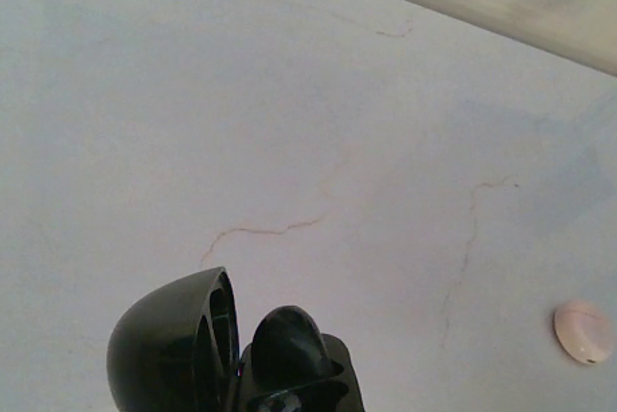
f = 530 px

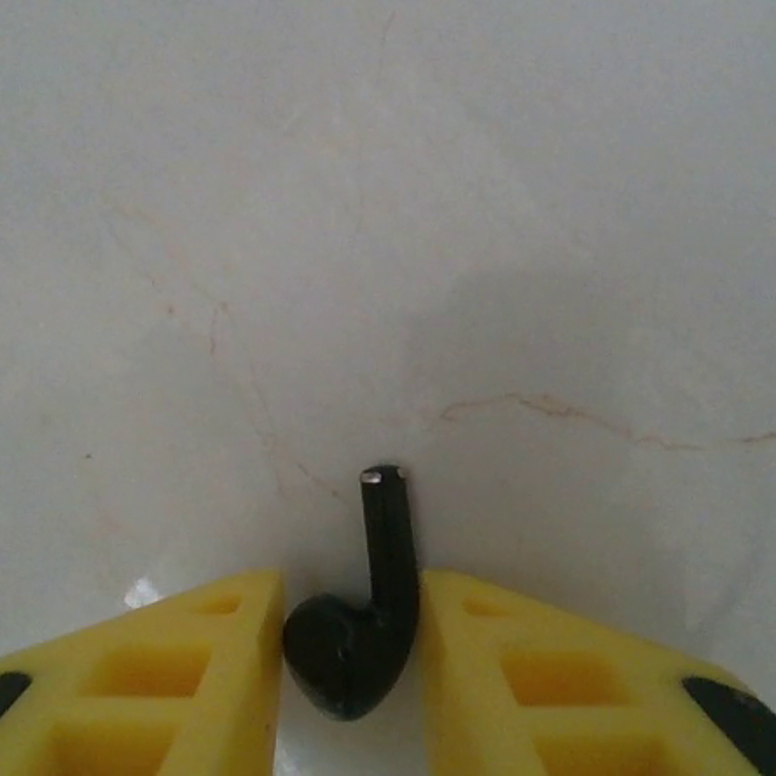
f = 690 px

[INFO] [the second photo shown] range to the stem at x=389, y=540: 3.5 inches
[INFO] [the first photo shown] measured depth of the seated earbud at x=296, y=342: 3.4 inches
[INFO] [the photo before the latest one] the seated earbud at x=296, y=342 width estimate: 0.5 inches
